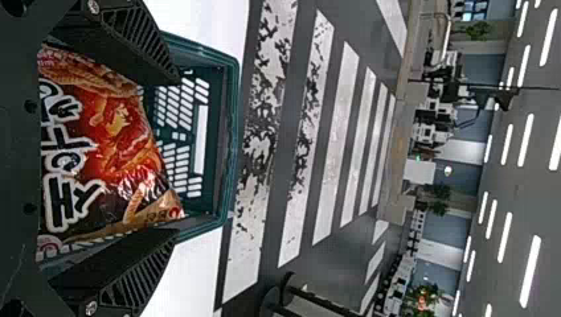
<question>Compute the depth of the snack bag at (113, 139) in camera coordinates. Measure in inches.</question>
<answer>10.8 inches</answer>
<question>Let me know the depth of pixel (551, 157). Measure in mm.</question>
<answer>4995 millimeters</answer>
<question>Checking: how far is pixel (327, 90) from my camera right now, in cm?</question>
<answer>283.2 centimeters</answer>
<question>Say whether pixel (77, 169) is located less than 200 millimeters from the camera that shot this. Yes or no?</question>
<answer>no</answer>
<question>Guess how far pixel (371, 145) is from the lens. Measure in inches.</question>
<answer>185.3 inches</answer>
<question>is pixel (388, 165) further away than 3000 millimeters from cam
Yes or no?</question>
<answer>yes</answer>
